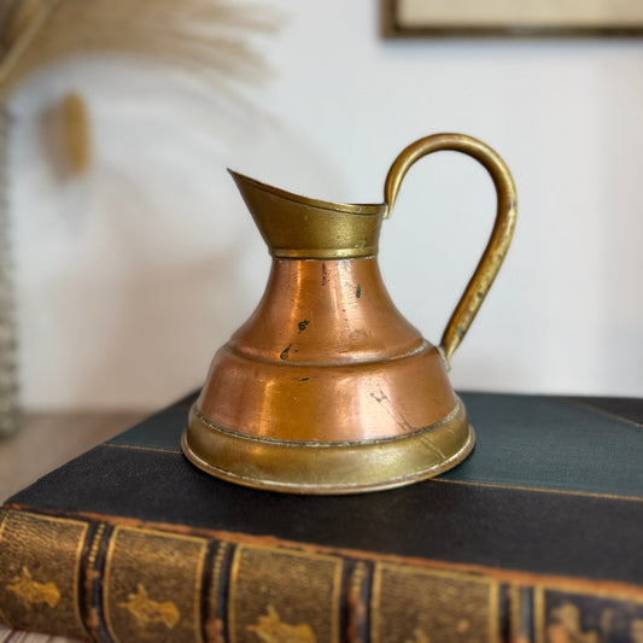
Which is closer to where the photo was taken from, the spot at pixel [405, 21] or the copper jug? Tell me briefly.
The copper jug is closest.
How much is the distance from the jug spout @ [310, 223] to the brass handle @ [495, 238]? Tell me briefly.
Somewhere around 7.7 cm.
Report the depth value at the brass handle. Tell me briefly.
The depth is 36.6 cm.
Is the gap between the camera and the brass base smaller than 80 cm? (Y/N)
Y
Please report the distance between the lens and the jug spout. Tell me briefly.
It's about 33.6 cm away.
